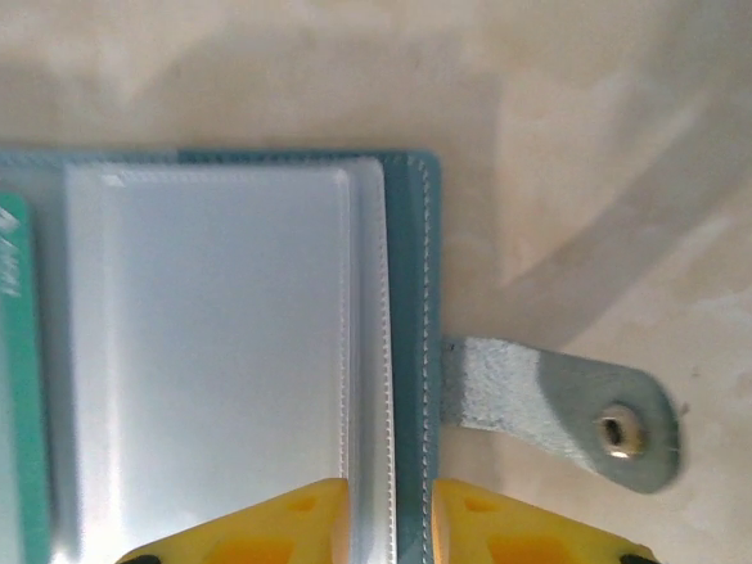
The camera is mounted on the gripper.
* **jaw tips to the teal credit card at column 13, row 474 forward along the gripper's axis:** 0.017 m.
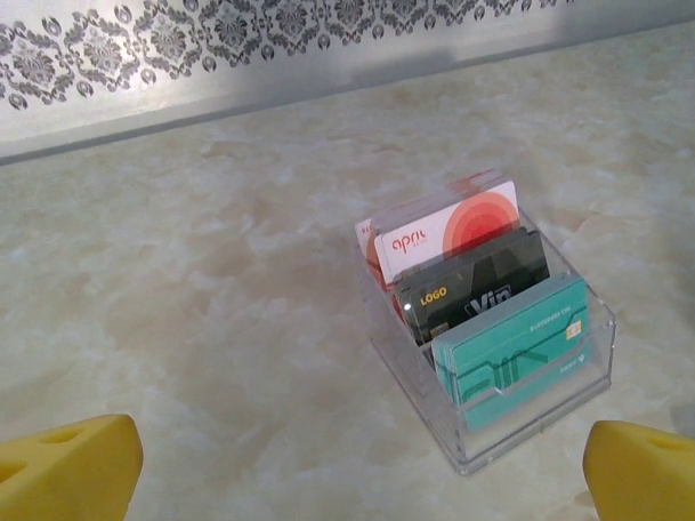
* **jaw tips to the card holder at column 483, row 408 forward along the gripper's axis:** 0.100 m.
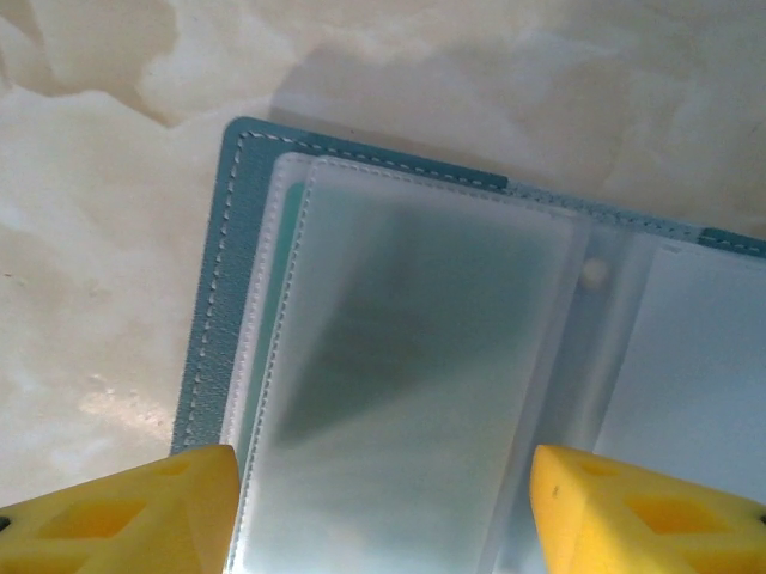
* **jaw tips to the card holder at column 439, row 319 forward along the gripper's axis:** 0.017 m.
